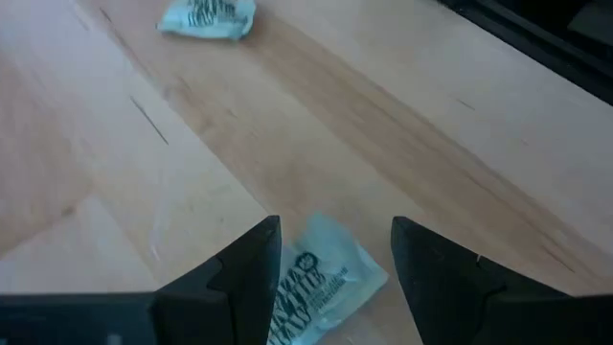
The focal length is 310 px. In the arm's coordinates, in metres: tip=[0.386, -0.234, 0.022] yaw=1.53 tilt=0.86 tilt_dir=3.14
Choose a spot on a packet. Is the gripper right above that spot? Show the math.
Packet: at (198, 18)
Going straight down, the gripper lands at: (337, 232)
Error right in the picture ≈ -0.067 m
Error up in the picture ≈ 0.109 m
Picture right, in the arm's axes = (cos(yaw), sin(yaw)) = (cos(1.53), sin(1.53)) = (0.041, 0.999)
Picture up, in the arm's axes = (-sin(yaw), cos(yaw)) = (-0.999, 0.041)
Move = error right × picture right + error up × picture up = -0.067 × (0.041, 0.999) + 0.109 × (-0.999, 0.041) = (-0.112, -0.062) m
Target = tip + move = (0.386, -0.234) + (-0.112, -0.062) = (0.274, -0.296) m
Distance to move = √((-0.112)² + (-0.062)²) = 0.128 m
Lined up (within 0.02 m)? 0.128 ≥ 0.02, so no
